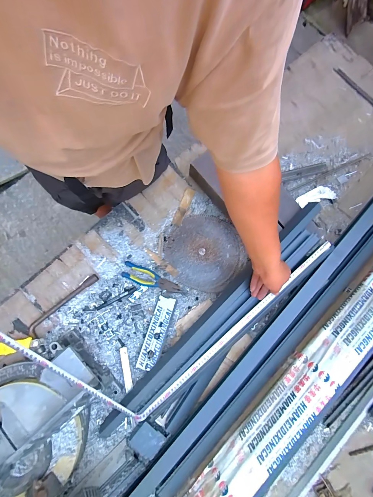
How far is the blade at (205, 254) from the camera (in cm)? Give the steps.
Edge pixels: (163, 254), (246, 254)
Actual size ≈ 26.8 cm
Apparent size = 246 − 163 = 83 px
Focal length ≈ 230 px
Distance from the camera = focal length × actual size ÷ apparent size = 230 × 26.8 ÷ 83 = 74.3 cm
